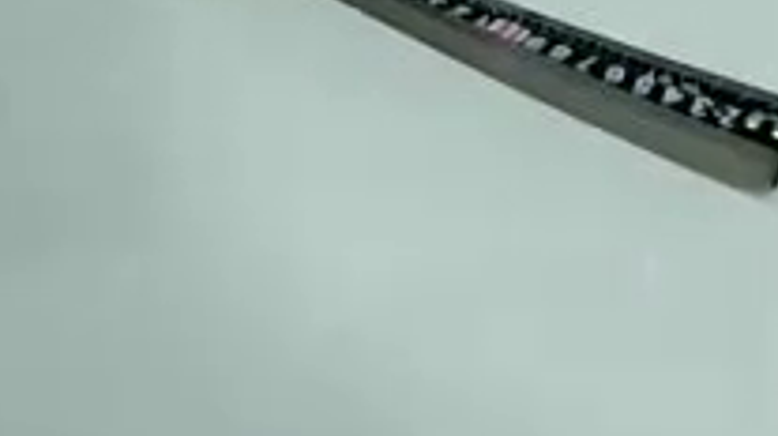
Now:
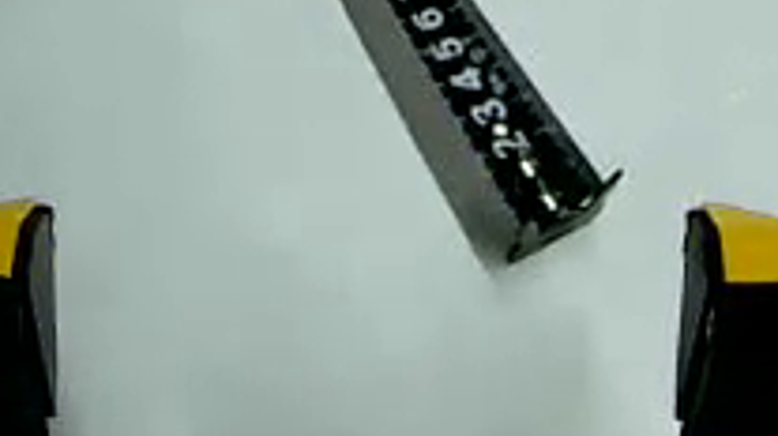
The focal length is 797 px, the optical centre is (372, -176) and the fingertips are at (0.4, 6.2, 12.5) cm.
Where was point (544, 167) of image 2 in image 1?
[761, 116]
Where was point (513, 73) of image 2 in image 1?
[697, 75]
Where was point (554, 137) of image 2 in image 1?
[752, 96]
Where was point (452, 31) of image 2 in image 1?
[637, 73]
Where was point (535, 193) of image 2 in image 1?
[769, 134]
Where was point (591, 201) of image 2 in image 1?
out of view
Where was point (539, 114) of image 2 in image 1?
[733, 89]
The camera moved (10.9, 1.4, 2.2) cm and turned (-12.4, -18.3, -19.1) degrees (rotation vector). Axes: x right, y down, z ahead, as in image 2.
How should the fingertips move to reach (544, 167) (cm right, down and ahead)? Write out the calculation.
In image 1: (761, 116)
Lens distortion: too large to triangulate
Depth by eye ~ 15.8 cm
Right of the camera ~ 3.7 cm
Down from the camera ~ 7.4 cm
Offset = (right, down, depth) - fingertips = (3.7, 7.4, 15.8) - (0.4, 6.2, 12.5) = (3.3, 1.2, 3.3) cm
If I closed now, would that point be between the fingertips? no
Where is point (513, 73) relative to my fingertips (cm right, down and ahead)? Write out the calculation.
In image 1: (697, 75)
Lens distortion: significant, but it mostly cancels in the depth
Corrected for the turn = (697, 75) rotated by (12.4, 18.3, 19.1) degrees = (919, 72)
Parallax in x = 919 - 513 = 406 px
Pixels from centre = 919 - 372 = 547 px
Depth = (focal length * move right - pixels from centre * move ahead) / parallax = (797 * 10.9 - 547 * 2.2) / 406 = (8687.3 - 1203.4) / 406 = 7483.9 / 406 = 18.4 cm
Right of the camera ~ 3.4 cm
Down from the camera ~ 6.0 cm
Offset = (right, down, depth) - fingertips = (3.4, 6.0, 18.4) - (0.4, 6.2, 12.5) = (3.0, -0.2, 5.9) cm
If I closed now, would that point be between the fingertips? no
